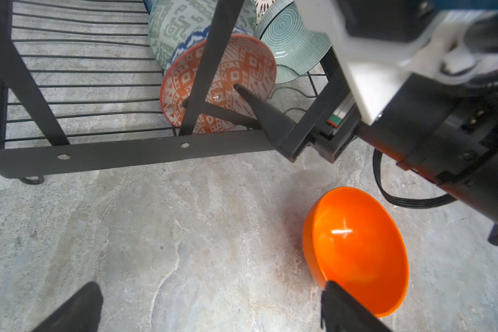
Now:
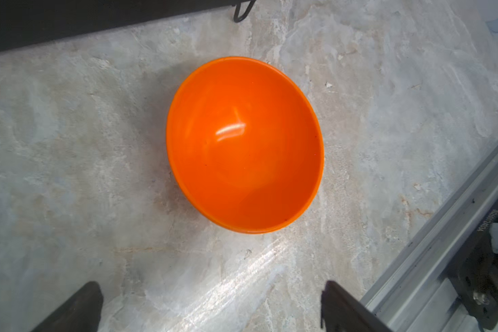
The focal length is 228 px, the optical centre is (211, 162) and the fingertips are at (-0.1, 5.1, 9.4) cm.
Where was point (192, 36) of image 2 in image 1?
[302, 155]
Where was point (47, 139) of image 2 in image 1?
[215, 211]
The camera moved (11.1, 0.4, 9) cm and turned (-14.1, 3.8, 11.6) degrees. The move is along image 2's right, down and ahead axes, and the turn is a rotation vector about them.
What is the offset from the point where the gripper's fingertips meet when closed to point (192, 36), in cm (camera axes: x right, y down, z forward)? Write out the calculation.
Match in image 1: (302, 155)
Lens distortion: small
Without the rotation = (302, 155) rotated by (14.1, -3.8, -11.6) degrees = (280, 81)
Parallax in x = 280 − 192 = 88 px
Pixels from centre = 280 − 211 = 69 px
Depth = (focal length × move right − pixels from centre × move ahead) ÷ parallax = (228 × 11.1 − 69 × 9) ÷ 88 = (2530.8 − 621) ÷ 88 = 1909.8 ÷ 88 = 21.7 cm
Right of the camera ≈ -1.8 cm
Down from the camera ≈ -11.2 cm
From the fingertips = (right, down, depth) − fingertips = (-1.8, -11.2, 21.7) − (-0.1, 5.1, 9.4) = (-1.7, -16.3, 12.3) cm
Would closing now pinch that exact spot? no
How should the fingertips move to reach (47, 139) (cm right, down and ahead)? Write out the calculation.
Match in image 1: (215, 211)
Lens distortion: small
Without the rotation = (215, 211) rotated by (14.1, -3.8, -11.6) degrees = (204, 154)
Parallax in x = 204 − 47 = 157 px
Pixels from centre = 204 − 211 = -7 px
Depth = (focal length × move right − pixels from centre × move ahead) ÷ parallax = (228 × 11.1 − (-7) × 9) ÷ 157 = (2530.8 − (-63)) ÷ 157 = 2593.8 ÷ 157 = 16.5 cm
Right of the camera = (x − centre x) × depth ÷ focal length = (47 − 211) × 16.5 ÷ 228 = -11.9 cm
Down from the camera = (y − centre y) × depth ÷ focal length = (139 − 162) × 16.5 ÷ 228 = -1.7 cm
From the fingertips = (right, down, depth) − fingertips = (-11.9, -1.7, 16.5) − (-0.1, 5.1, 9.4) = (-11.8, -6.8, 7.1) cm
Would closing now pinch that exact spot? no
